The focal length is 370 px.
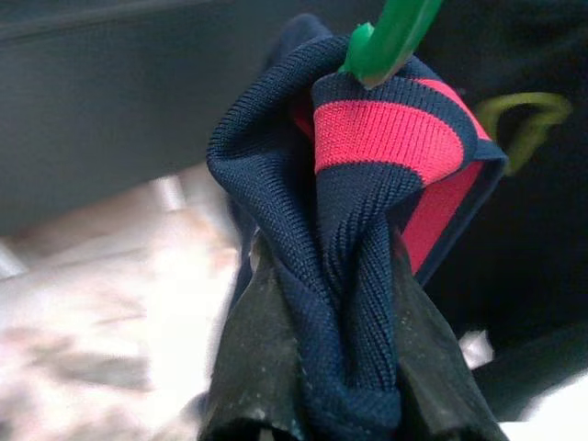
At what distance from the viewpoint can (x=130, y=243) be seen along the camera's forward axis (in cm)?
87.5

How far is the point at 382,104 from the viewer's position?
0.07 m

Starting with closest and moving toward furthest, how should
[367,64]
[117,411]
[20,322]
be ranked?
[367,64] < [117,411] < [20,322]

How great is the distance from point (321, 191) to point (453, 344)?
3.4 centimetres

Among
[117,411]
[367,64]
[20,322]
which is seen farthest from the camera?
[20,322]

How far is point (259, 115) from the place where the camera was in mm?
78

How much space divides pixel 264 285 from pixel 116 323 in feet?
2.64

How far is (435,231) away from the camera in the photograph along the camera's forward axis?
4.30 inches

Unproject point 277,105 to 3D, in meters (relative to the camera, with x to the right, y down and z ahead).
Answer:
(-0.003, -0.025, 0.078)

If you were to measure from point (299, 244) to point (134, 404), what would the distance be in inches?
28.51

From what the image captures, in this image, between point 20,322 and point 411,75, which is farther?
point 20,322

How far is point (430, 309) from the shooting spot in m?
0.06

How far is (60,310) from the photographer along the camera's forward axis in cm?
77.5

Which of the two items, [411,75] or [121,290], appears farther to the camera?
[121,290]

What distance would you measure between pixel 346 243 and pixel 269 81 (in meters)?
0.04

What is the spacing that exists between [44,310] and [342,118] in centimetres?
91.2

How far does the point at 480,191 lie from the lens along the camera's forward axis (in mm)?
101

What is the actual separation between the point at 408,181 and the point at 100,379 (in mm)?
782

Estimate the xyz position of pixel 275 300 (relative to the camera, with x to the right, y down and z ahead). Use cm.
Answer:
(-0.3, 1.3, 6.1)

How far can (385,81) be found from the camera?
0.07 metres

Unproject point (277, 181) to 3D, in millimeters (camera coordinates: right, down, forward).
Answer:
(-3, -8, 73)

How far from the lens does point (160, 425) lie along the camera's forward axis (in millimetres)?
628

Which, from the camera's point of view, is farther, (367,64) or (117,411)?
(117,411)
